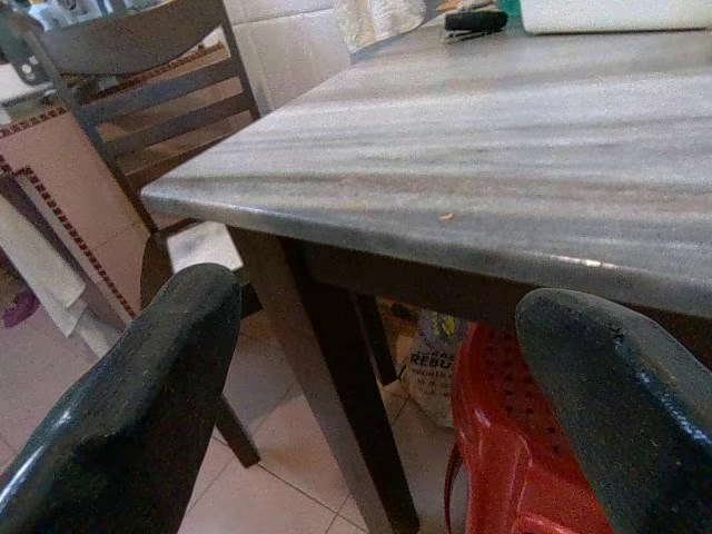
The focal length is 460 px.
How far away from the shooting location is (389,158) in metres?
0.282

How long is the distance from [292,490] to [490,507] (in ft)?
1.827

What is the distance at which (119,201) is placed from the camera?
1.029m

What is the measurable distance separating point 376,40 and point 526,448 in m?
0.778

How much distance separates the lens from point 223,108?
3.349 feet

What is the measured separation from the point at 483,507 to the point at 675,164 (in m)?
0.414

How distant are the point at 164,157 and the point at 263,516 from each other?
78.5 cm

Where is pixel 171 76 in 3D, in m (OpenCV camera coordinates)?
(-0.404, -0.406, 0.969)

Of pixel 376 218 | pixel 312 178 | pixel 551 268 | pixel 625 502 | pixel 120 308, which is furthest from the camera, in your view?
pixel 120 308

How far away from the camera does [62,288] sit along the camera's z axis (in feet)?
3.659

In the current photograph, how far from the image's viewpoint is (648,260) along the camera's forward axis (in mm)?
167

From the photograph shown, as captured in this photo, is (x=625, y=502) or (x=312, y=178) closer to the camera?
(x=625, y=502)

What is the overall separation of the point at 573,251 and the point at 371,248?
0.100 m

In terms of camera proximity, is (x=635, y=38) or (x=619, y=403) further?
(x=635, y=38)

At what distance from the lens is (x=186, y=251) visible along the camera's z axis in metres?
0.872

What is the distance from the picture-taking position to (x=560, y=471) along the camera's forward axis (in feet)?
1.210

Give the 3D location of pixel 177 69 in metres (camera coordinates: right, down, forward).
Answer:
(-0.392, -0.421, 0.970)

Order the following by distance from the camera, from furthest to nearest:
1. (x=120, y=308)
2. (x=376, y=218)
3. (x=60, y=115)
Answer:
(x=120, y=308) → (x=60, y=115) → (x=376, y=218)

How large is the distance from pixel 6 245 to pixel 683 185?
1.234 meters

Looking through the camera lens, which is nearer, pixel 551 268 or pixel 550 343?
pixel 550 343

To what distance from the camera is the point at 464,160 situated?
25.8 centimetres

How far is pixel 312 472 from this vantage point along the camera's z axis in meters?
0.930

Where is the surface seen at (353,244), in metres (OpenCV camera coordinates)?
(-0.004, -0.012, 0.248)
